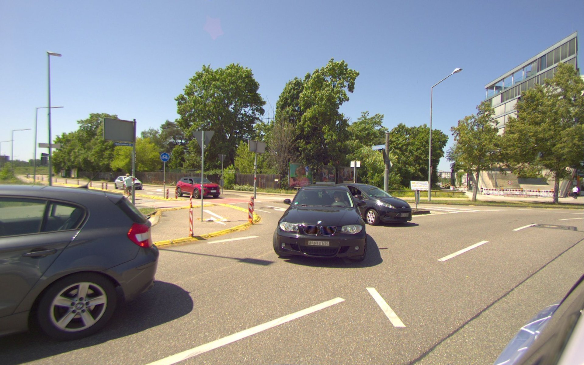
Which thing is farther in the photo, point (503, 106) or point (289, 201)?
point (503, 106)

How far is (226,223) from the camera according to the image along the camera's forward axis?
1043 cm

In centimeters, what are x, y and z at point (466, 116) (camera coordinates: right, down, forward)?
(1645, -555, 2778)

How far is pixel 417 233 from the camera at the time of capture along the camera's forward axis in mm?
8751

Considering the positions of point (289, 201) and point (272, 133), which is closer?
point (289, 201)

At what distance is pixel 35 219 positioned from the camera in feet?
12.3

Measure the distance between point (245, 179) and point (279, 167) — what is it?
5309 mm

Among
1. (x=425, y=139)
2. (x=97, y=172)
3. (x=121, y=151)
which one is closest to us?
(x=121, y=151)

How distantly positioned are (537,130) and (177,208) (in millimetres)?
31259

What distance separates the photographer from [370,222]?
10.7 meters

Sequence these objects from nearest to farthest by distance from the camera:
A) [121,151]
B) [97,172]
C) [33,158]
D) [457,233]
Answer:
[457,233] → [33,158] → [121,151] → [97,172]

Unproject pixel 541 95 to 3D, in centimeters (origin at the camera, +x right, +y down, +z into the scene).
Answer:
(2478, -783, 2950)

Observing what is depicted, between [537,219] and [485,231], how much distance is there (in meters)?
5.56

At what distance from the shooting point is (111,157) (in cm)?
6090

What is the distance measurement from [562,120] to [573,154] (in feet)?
12.6

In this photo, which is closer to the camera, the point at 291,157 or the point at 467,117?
the point at 467,117

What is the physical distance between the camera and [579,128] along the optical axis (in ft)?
87.1

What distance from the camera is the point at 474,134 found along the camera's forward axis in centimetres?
2698

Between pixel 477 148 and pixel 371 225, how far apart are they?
23.7 m

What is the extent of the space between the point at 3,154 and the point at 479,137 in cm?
8866

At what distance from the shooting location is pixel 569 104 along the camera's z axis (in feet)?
85.0

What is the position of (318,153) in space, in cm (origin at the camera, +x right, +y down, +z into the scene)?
(358, -293, 3541)

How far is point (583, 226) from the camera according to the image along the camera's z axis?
10599mm
